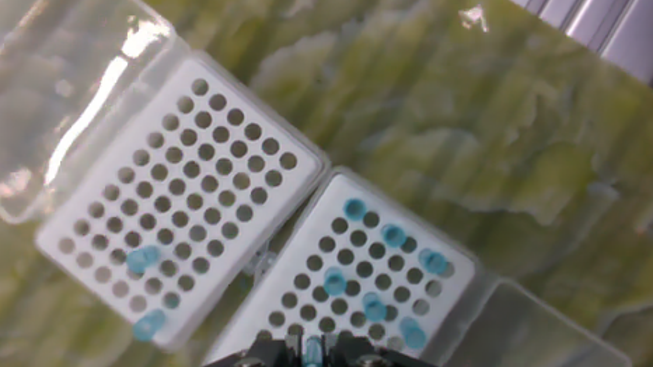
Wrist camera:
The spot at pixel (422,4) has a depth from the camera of 34.6 cm.
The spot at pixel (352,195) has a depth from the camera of 29.5 cm.
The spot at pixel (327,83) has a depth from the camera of 34.7 cm.
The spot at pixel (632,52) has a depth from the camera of 35.2 cm.
